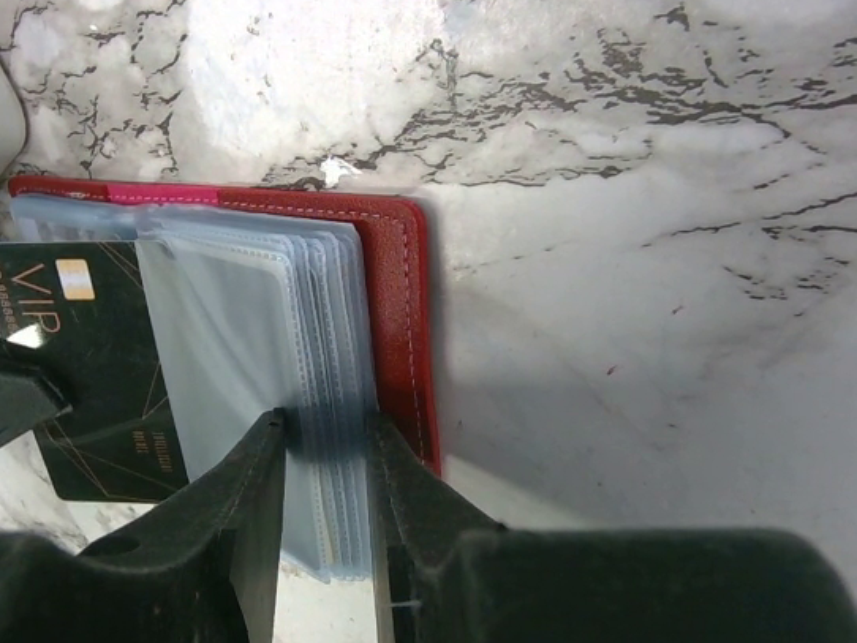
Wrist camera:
which way to nudge the arm for the red cover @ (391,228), left or right
right

how far ahead along the gripper direction is the red cover
(in centimeters) Leave out the unit.
1.8

